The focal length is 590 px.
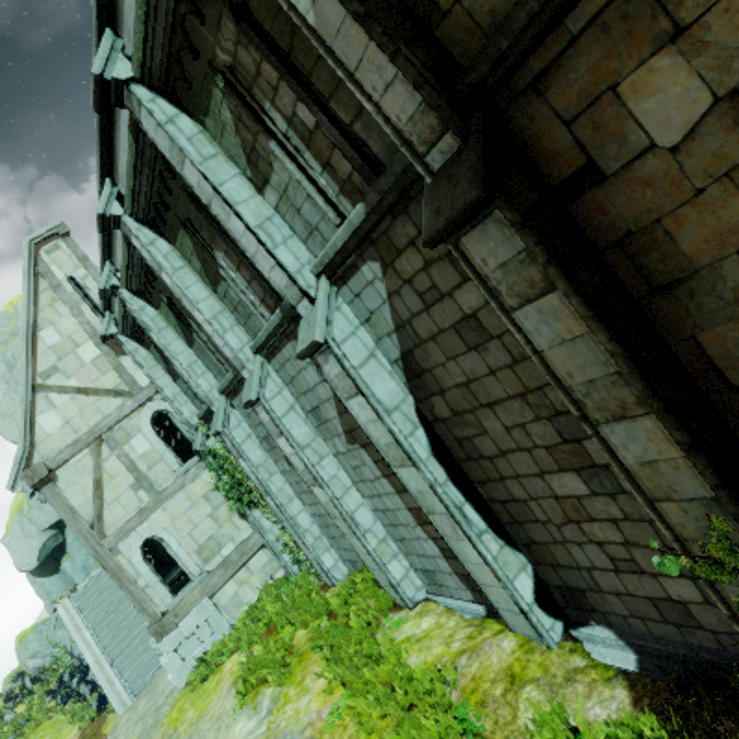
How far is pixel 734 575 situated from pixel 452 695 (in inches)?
184

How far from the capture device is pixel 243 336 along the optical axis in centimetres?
1109

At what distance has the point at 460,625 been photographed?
9.81 meters

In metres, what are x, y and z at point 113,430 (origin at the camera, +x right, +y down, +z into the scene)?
(-7.82, 1.85, 17.26)

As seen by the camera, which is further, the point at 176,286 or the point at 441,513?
the point at 176,286

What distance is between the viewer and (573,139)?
14.6ft

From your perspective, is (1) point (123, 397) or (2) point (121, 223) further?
(1) point (123, 397)

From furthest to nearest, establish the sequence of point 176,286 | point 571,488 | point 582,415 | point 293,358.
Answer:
point 176,286 → point 293,358 → point 571,488 → point 582,415

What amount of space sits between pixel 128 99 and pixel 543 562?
8179mm

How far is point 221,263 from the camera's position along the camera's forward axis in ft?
32.8

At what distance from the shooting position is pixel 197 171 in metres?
7.67

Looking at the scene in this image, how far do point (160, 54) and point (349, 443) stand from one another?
6559 millimetres

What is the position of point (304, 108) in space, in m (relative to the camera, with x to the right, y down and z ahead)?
(-0.71, -2.77, 6.17)

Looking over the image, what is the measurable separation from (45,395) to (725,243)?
17.4 m

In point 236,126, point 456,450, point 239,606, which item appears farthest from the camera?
point 239,606

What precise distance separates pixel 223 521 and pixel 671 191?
16334mm

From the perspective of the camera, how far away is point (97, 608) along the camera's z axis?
22214mm

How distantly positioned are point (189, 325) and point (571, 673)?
981 centimetres

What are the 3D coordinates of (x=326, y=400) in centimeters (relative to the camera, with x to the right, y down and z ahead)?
(-77, 52, 1005)

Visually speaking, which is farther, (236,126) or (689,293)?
(236,126)

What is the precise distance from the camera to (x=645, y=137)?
13.4ft

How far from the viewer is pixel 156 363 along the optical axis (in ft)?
57.4

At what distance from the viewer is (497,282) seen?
497 centimetres
